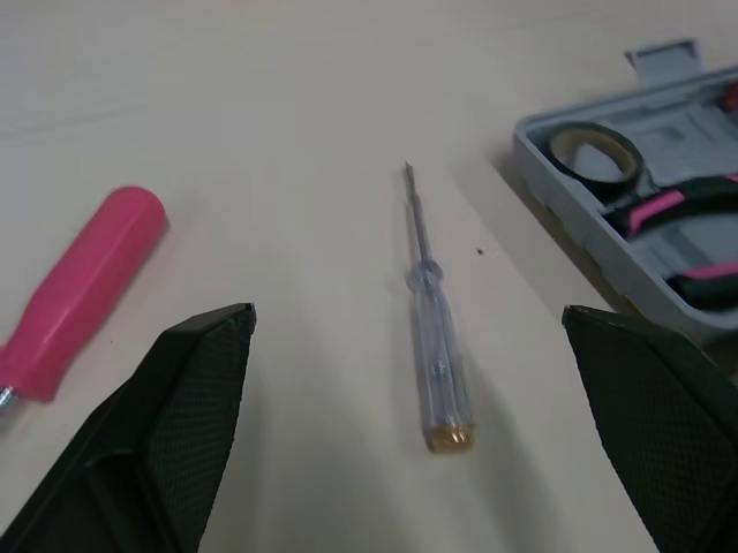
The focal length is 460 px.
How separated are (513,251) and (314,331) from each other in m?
0.084

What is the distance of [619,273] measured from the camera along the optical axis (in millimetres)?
165

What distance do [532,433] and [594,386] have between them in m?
0.053

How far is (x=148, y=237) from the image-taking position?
170 mm

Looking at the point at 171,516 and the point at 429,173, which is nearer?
the point at 171,516

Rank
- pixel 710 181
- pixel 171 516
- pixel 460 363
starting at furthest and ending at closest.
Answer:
pixel 710 181 → pixel 460 363 → pixel 171 516

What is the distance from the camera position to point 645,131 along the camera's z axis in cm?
22.0

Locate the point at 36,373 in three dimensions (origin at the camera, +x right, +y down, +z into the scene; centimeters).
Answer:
(-10.2, 3.0, 13.8)

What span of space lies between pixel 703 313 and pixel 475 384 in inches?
3.04

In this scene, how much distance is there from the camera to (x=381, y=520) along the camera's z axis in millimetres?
122

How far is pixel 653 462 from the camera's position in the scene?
71 mm

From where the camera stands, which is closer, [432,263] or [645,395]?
[645,395]

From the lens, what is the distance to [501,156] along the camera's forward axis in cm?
21.7

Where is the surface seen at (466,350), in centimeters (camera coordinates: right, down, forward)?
(3.2, 2.5, 15.3)

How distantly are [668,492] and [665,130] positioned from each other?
0.209m

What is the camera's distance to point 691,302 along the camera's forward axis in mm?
153

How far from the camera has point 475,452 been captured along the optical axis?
133 millimetres

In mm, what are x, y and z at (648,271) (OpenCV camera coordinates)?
(96, -1, 156)

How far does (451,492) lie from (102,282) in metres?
0.131

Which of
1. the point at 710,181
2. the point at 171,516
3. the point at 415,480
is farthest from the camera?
the point at 710,181

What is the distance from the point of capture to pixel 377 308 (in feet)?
0.537
